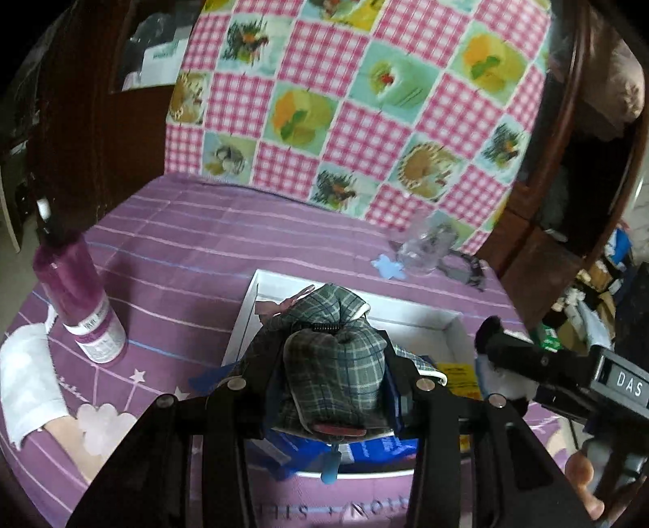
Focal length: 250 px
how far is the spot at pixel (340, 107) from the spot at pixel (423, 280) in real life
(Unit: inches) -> 13.0 inches
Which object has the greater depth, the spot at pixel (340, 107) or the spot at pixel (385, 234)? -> the spot at pixel (385, 234)
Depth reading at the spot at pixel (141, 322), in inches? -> 8.4 inches
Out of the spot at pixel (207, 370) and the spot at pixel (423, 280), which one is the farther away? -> the spot at pixel (423, 280)
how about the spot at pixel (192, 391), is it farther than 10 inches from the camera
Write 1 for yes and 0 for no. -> 0
